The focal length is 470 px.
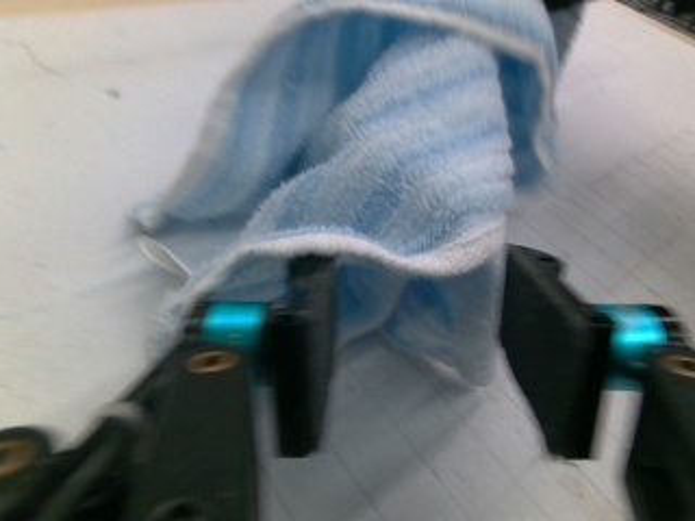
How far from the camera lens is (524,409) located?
15.2 centimetres

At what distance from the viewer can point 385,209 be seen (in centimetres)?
10.9

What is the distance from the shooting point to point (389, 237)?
4.29 inches

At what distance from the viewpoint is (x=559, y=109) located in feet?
1.007

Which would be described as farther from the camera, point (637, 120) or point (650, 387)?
point (637, 120)

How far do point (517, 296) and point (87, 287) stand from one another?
5.42 inches

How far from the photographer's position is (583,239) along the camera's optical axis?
217 mm

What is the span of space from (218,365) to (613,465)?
0.134m

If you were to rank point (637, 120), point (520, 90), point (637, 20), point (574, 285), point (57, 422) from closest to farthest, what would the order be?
1. point (57, 422)
2. point (520, 90)
3. point (574, 285)
4. point (637, 120)
5. point (637, 20)

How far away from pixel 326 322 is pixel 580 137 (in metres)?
0.265

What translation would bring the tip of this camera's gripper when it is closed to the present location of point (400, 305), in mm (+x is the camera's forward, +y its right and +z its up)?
(27, -1, -7)

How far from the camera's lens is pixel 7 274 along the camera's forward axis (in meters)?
0.159

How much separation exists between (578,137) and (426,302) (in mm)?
215

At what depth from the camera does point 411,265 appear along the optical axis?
0.098m

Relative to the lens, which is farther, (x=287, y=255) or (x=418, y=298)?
(x=418, y=298)

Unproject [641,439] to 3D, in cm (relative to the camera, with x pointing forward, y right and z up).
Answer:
(6.5, 4.2, -2.6)

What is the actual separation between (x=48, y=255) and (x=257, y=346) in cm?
12.7

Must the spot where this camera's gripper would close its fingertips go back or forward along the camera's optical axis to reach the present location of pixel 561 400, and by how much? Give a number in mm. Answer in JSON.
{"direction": "back", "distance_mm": 36}

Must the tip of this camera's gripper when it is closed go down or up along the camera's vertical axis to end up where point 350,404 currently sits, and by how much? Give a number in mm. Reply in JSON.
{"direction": "down", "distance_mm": 38}

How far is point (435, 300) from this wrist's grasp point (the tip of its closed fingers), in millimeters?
19

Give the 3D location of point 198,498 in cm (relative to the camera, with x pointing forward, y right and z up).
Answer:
(4.7, -1.5, -2.4)

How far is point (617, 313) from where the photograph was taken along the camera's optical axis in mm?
75

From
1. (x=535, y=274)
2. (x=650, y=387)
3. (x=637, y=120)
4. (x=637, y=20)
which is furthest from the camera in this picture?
(x=637, y=20)

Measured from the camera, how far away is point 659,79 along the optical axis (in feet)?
1.245

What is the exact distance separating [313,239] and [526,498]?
100 millimetres

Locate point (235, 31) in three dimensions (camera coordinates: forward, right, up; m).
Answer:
(0.301, -0.071, 0.146)
